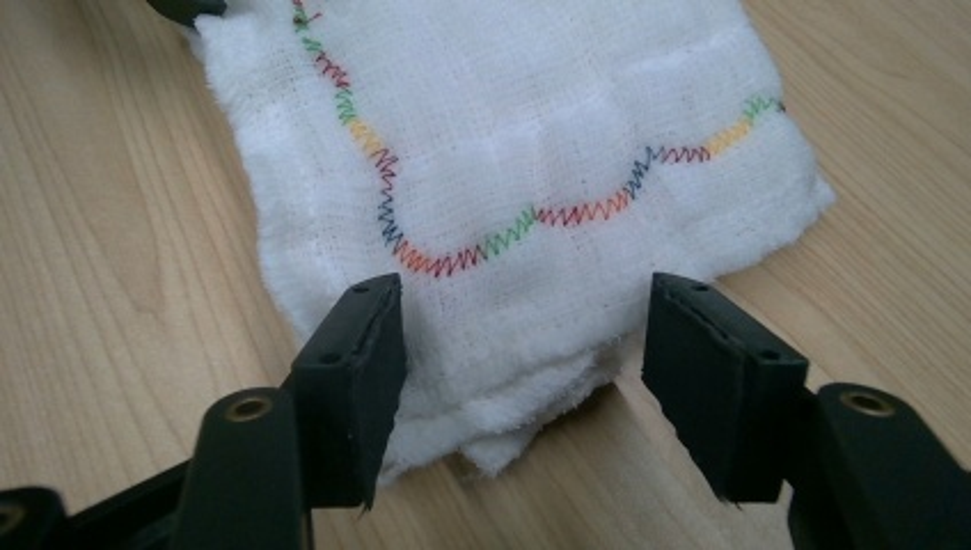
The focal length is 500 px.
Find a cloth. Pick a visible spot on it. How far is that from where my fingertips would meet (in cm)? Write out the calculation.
Where the fingertips would meet: at (524, 303), depth ≈ 11.2 cm
Cloth: at (539, 138), depth ≈ 11.3 cm
Ahead = object depth - fingertip depth = 11.3 - 11.2 = 0.1 cm
Right of the fingertips ≈ 0.4 cm
Down from the fingertips ≈ -3.7 cm
Straight-line distance = sqrt(ahead^2 + right^2 + down^2) = sqrt(0.1^2 + 0.4^2 + (-3.7)^2) = 3.7 cm
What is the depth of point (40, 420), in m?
0.103
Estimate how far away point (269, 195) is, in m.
0.113
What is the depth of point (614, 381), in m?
0.117
